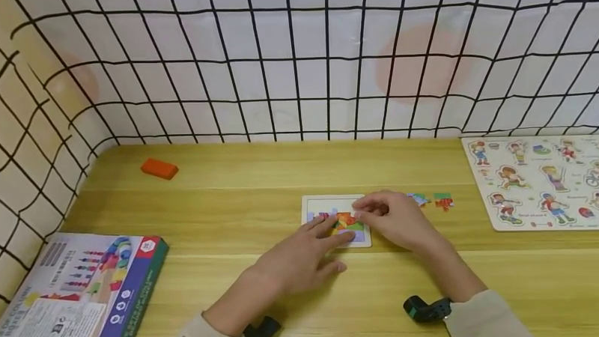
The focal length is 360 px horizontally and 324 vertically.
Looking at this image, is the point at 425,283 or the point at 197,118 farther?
the point at 197,118

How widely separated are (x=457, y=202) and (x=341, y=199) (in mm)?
195

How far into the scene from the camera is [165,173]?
2.170 feet

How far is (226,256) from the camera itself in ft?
1.826

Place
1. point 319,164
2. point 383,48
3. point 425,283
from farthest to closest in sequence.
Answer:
point 319,164
point 383,48
point 425,283

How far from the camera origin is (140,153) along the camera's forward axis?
0.705 metres

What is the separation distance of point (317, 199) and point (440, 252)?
22.7 cm

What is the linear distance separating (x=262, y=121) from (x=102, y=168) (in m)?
0.312

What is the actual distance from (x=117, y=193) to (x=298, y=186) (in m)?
0.314

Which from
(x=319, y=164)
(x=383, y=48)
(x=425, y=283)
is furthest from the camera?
(x=319, y=164)

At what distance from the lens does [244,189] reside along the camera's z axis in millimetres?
634

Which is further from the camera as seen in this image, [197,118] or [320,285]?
[197,118]

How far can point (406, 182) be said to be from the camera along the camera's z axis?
2.059 ft

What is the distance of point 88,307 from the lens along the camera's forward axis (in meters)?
0.476

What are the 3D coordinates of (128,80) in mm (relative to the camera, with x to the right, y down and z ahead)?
(-283, -163, 620)

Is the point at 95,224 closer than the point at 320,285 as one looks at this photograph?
No

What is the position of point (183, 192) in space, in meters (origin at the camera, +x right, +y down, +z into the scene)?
(-0.200, 0.047, 0.633)

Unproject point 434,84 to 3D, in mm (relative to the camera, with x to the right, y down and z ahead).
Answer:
(225, -155, 597)

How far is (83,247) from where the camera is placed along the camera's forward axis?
53.7 centimetres

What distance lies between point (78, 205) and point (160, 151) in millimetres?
170

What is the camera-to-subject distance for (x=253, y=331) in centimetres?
45.4

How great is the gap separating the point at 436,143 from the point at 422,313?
1.195ft

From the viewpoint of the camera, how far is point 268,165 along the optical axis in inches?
26.78
